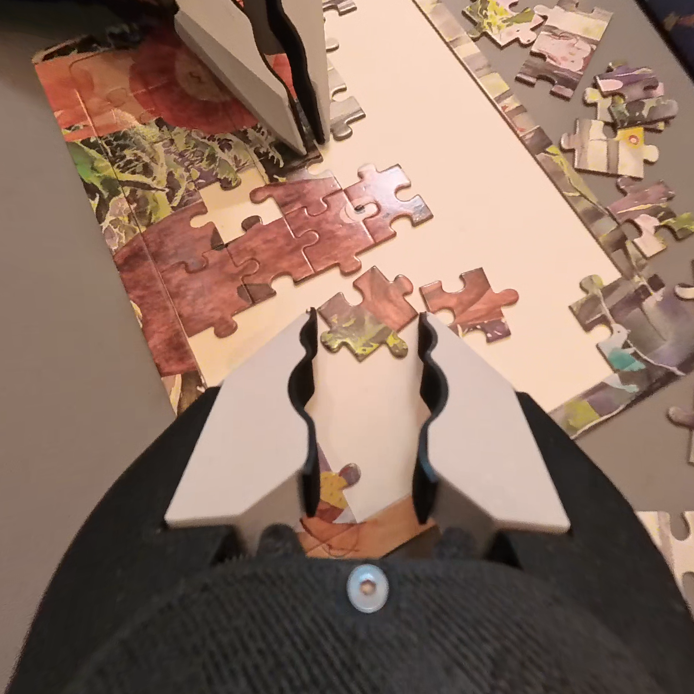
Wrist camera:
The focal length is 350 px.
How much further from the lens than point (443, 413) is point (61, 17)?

126 millimeters

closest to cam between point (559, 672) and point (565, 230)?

point (559, 672)

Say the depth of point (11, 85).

199 millimeters

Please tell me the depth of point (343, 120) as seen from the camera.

183 millimeters

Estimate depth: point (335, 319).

157 millimeters

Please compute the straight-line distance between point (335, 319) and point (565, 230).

118 millimeters

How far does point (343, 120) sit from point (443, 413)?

168 millimeters

